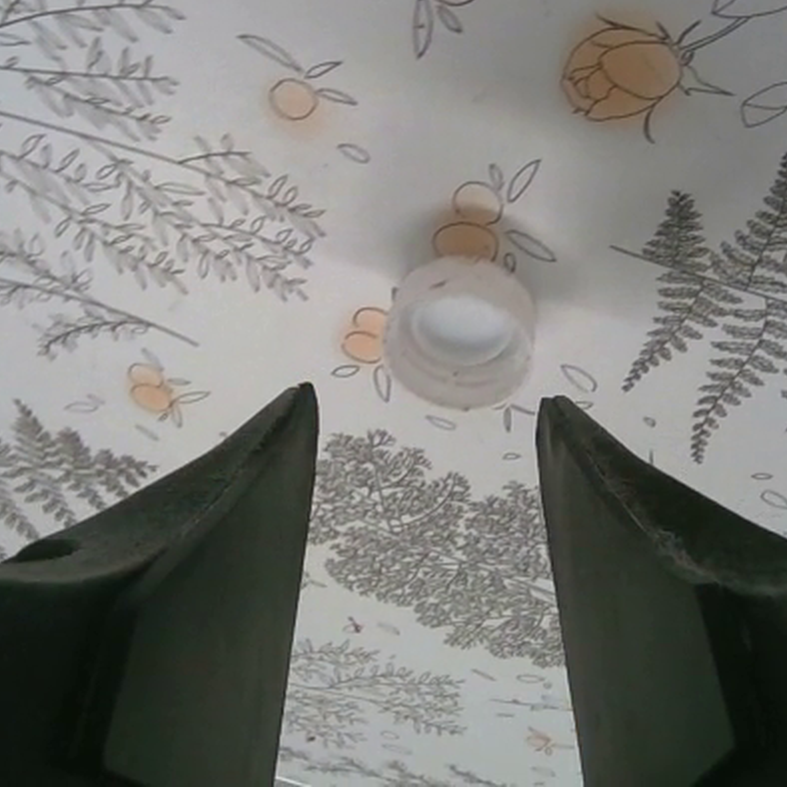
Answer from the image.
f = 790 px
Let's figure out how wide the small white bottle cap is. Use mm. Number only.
30
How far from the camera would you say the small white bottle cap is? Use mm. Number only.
164
